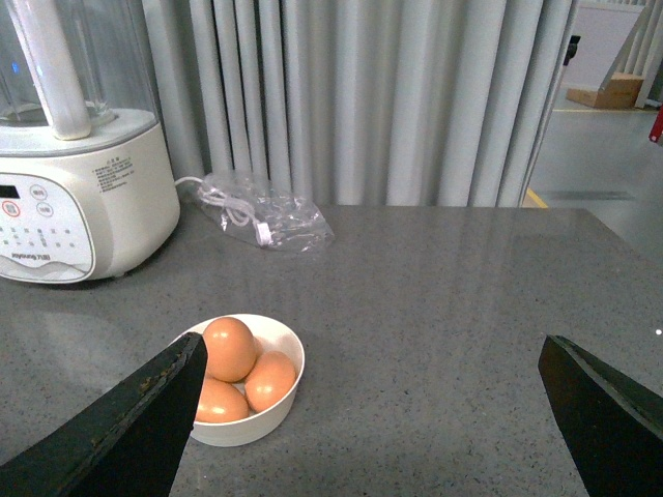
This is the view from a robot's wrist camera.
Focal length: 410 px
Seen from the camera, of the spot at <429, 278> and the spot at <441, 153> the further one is the spot at <441, 153>.
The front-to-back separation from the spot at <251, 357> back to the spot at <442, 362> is 6.1 cm.
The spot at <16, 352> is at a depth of 40.4 cm.
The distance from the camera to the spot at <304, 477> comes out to 29.8 cm.
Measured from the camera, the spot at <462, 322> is 44.8 cm away.
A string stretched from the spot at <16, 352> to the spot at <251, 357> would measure 25.7 cm.
